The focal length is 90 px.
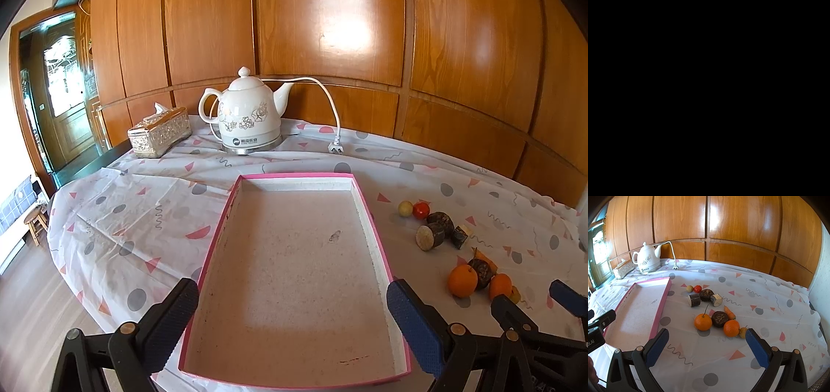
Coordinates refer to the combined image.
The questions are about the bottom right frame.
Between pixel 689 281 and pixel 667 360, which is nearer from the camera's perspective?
pixel 667 360

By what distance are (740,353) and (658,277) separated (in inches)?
16.73

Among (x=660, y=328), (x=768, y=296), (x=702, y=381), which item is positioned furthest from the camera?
(x=768, y=296)

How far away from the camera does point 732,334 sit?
0.612 ft

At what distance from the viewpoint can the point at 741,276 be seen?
372 mm

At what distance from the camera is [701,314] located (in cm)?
21.4

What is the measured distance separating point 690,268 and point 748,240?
1.101 feet

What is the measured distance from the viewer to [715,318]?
0.715ft

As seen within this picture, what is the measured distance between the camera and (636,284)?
12.84 inches

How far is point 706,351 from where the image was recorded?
0.568 feet

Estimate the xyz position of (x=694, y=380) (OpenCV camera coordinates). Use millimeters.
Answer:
(-24, 146, 123)

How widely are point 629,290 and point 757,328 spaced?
1.568 feet

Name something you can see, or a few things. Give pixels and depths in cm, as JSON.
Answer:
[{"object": "stemmed orange", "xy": [703, 322], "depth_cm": 19.8}, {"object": "table", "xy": [777, 289], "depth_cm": 33.6}, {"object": "dark brown fruit", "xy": [720, 319], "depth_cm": 21.7}]

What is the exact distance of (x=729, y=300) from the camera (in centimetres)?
30.0

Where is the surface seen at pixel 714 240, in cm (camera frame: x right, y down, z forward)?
(3.9, -32.5, 41.8)

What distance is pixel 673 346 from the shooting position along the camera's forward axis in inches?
6.91

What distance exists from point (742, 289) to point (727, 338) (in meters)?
0.218

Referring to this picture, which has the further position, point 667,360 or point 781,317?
point 781,317
